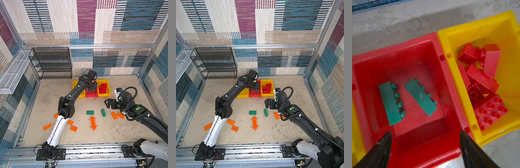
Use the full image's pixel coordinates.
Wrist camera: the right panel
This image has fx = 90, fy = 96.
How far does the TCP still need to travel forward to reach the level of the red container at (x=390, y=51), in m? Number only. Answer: 0.060
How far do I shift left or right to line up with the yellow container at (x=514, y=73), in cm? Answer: 14.6 right
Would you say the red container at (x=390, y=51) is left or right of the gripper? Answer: left
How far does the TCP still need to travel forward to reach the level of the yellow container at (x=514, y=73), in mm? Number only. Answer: 78
